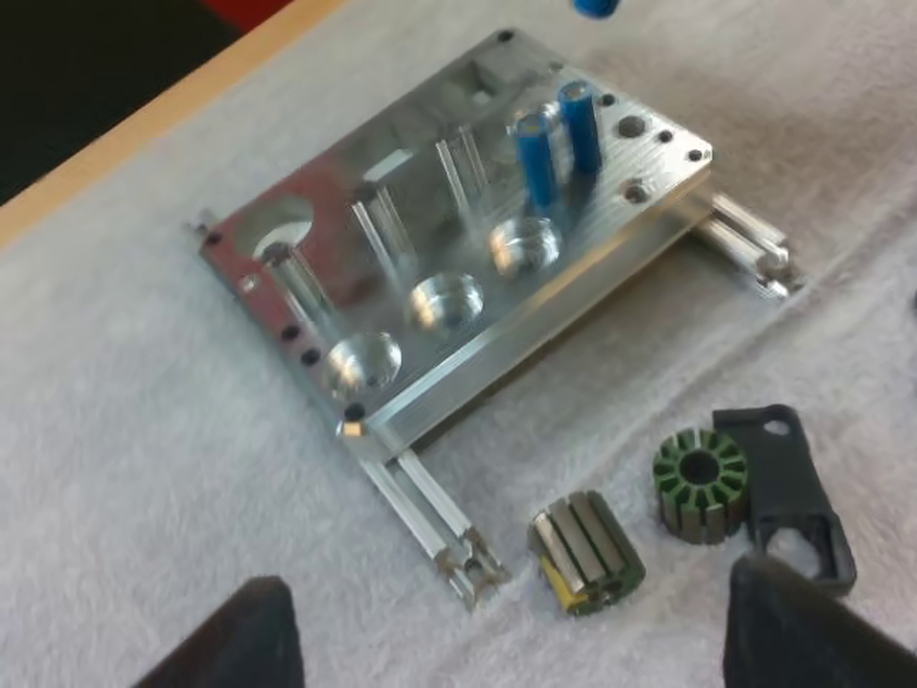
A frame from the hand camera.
Input: How far is the round ribbed metal disc at pixel (698,465) located from the cylinder at pixel (578,101)? A rough figure will do.
Output: Approx. 7 in.
Input: Is the round ribbed metal disc small enough across to fit a 4 in opening? (Y/N)
Output: Y.
